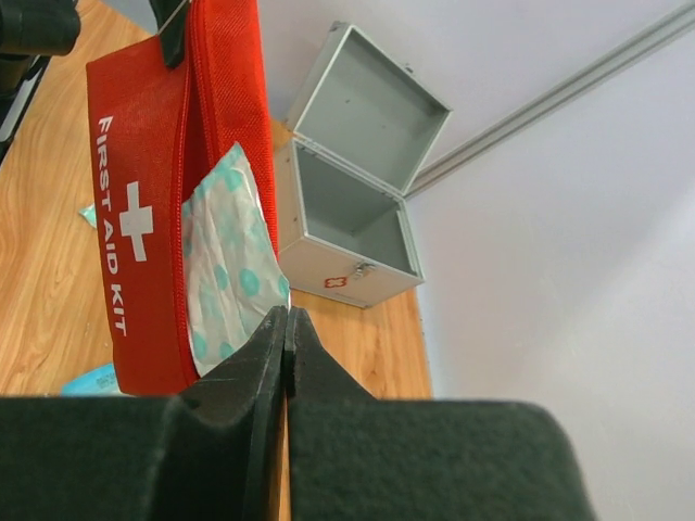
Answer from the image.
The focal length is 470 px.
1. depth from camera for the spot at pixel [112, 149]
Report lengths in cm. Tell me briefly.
Its depth is about 21.8 centimetres.
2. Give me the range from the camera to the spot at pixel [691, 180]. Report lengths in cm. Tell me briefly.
70.8 centimetres from the camera.
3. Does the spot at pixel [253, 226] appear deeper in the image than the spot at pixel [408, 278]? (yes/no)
No.
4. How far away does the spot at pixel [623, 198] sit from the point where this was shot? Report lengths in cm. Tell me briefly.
76.3 centimetres, roughly.
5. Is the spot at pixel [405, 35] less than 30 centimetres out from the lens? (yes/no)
No.
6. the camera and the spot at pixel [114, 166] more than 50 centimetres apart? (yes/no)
No.
